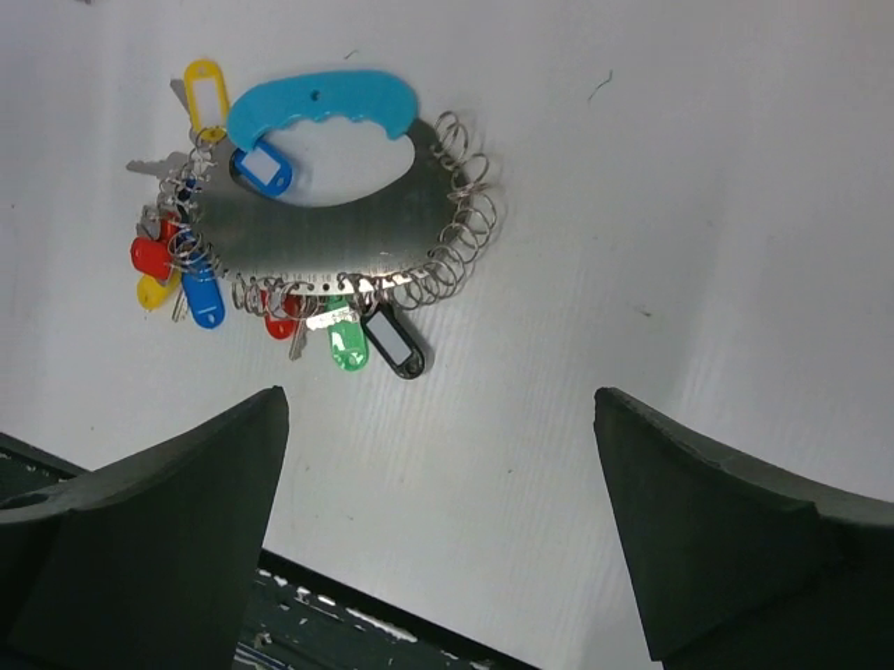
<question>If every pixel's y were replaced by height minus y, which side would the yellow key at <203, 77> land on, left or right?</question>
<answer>Left.</answer>
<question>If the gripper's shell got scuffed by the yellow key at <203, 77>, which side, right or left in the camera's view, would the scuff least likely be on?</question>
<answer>Right.</answer>
